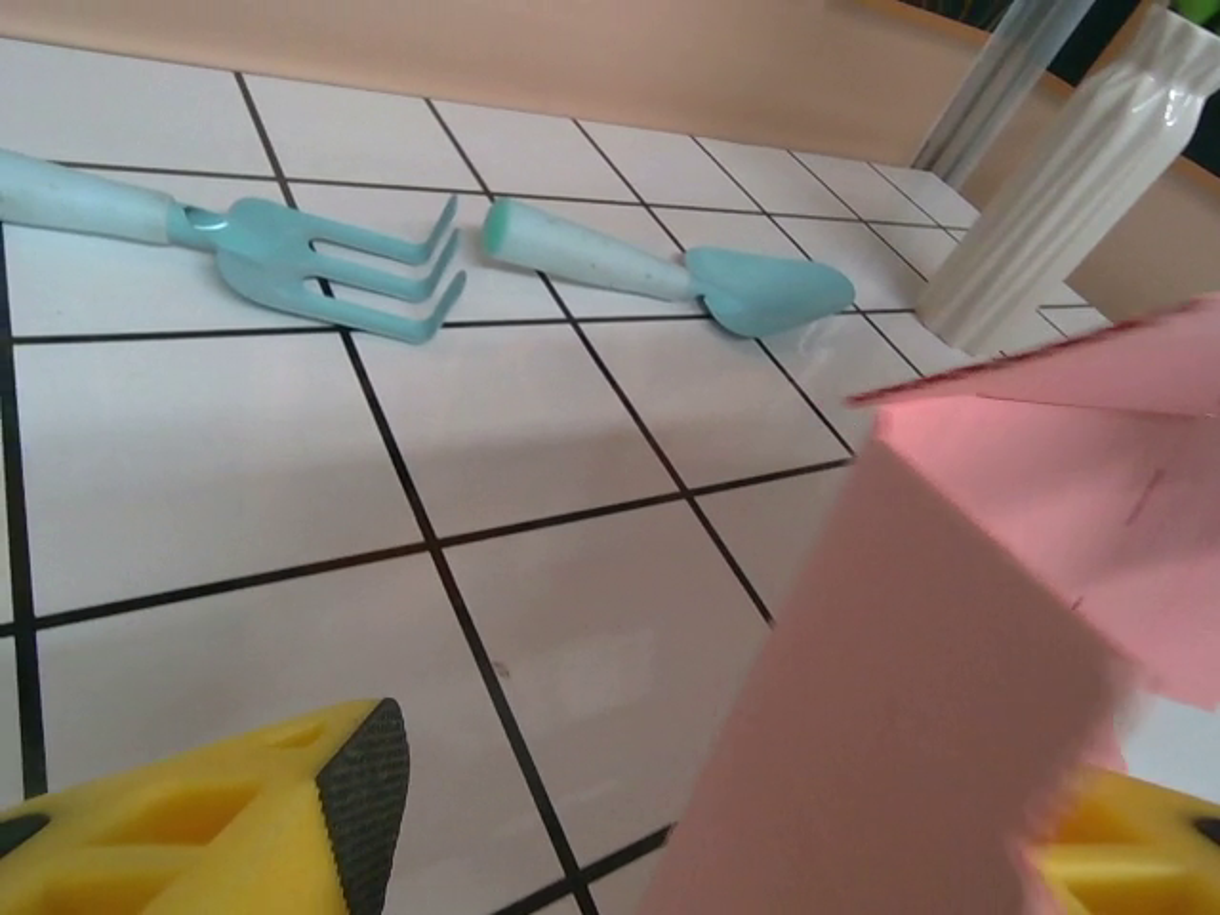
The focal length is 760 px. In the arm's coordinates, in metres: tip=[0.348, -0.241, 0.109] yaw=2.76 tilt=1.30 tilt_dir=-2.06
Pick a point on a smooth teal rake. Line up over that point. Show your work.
Smooth teal rake: at (345, 267)
Spot straight below the gripper: below the picture
Gap right in the picture ≈ -0.078 m
Gap up in the picture ≈ 0.222 m
Picture right, in the arm's axes = (cos(yaw), sin(yaw)) = (cos(2.76), sin(2.76)) = (-0.928, 0.372)
Picture up, in the arm's axes = (-sin(yaw), cos(yaw)) = (-0.372, -0.928)
Move = gap right × picture right + gap up × picture up = -0.078 × (-0.928, 0.372) + 0.222 × (-0.372, -0.928) = (-0.010, -0.235) m
Target = tip + move = (0.348, -0.241) + (-0.010, -0.235) = (0.338, -0.476) m
Length of the move = √((-0.010)² + (-0.235)²) = 0.235 m
Already lined up (within 0.02 m)? 0.235 ≥ 0.02, so no
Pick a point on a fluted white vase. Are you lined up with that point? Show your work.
Fluted white vase: at (1068, 212)
Spot straight below the gripper: below the picture
Gap right in the picture ≈ 0.253 m
Gap up in the picture ≈ 0.331 m
Picture right, in the arm's axes = (cos(yaw), sin(yaw)) = (cos(2.76), sin(2.76)) = (-0.928, 0.372)
Picture up, in the arm's axes = (-sin(yaw), cos(yaw)) = (-0.372, -0.928)
Move = gap right × picture right + gap up × picture up = 0.253 × (-0.928, 0.372) + 0.331 × (-0.372, -0.928) = (-0.358, -0.213) m
Target = tip + move = (0.348, -0.241) + (-0.358, -0.213) = (-0.010, -0.454) m
Length of the move = √((-0.358)² + (-0.213)²) = 0.417 m
Lined up (within 0.02 m)? 0.417 ≥ 0.02, so no
